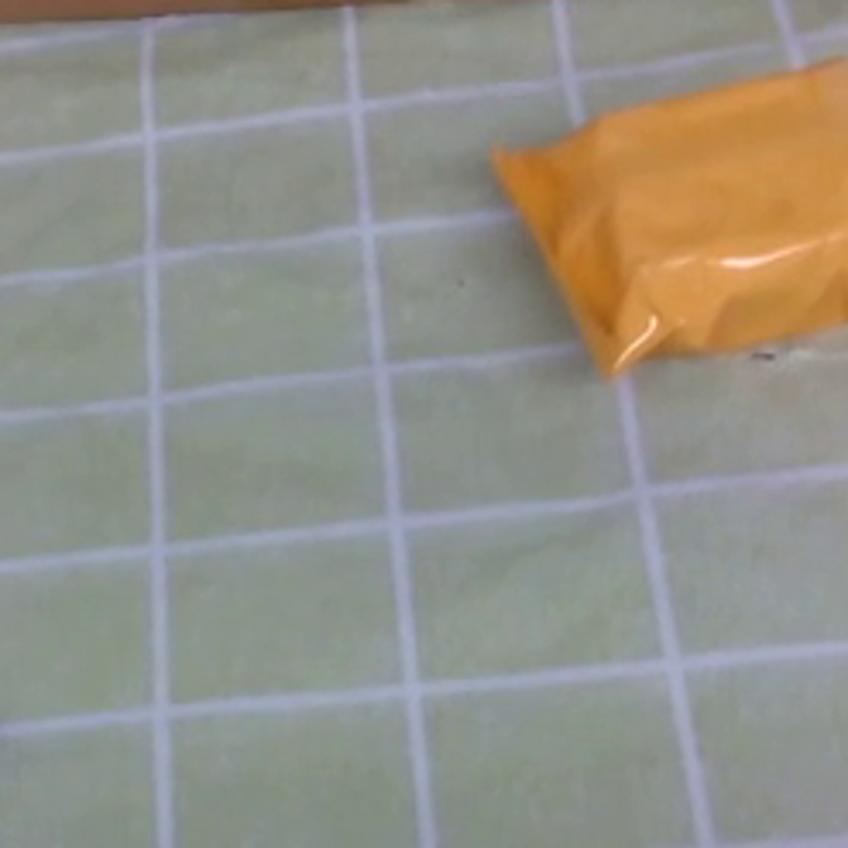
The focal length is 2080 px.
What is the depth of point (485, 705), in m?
0.390
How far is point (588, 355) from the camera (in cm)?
43.2
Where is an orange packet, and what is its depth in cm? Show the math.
Position in the image: (739, 218)
Edge pixels: (710, 93), (767, 341)
Span in pixels = √((767 − 710)² + (341 − 93)²) = 254 px
Physical span ≈ 5.4 cm
Depth = focal length × physical span / span in pixels = 2080 × 5.4 / 254 = 44.2 cm
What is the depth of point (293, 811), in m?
0.385
